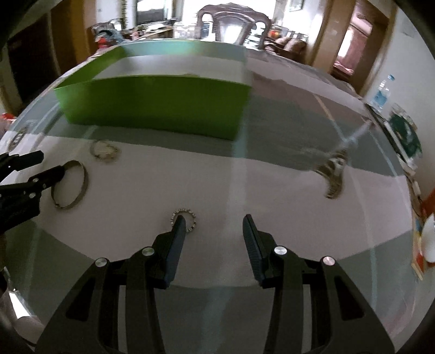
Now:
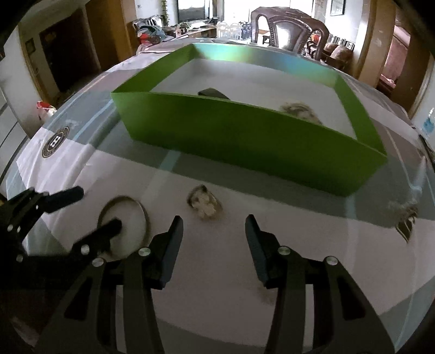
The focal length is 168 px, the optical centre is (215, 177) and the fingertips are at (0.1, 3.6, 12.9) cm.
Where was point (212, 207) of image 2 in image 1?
[106, 152]
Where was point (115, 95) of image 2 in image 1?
[56, 91]
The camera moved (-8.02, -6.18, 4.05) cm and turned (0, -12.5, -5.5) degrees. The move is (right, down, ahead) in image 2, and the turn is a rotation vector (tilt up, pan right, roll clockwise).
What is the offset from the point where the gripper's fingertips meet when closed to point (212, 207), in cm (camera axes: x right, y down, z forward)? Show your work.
In image 1: (106, 152)
Lens distortion: too large to triangulate
Depth by eye ≈ 13.7 cm
Right of the camera = (x - centre x) × depth / focal length = (212 - 215) × 13.7 / 168 = -0.2 cm
Down from the camera = (y - centre y) × depth / focal length = (207 - 177) × 13.7 / 168 = 2.4 cm
From the fingertips = (right, down, depth) - fingertips = (-0.2, 2.4, 13.7) - (0.1, 3.6, 12.9) = (-0.3, -1.2, 0.8) cm
Between the fingers? maybe
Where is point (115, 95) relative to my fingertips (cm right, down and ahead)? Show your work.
In image 1: (56, 91)
Lens distortion: too large to triangulate
Depth by eye ≈ 13.5 cm
Right of the camera ≈ -10.2 cm
Down from the camera ≈ -8.3 cm
From the fingertips = (right, down, depth) - fingertips = (-10.2, -8.3, 13.5) - (0.1, 3.6, 12.9) = (-10.3, -11.9, 0.6) cm
Between the fingers? no
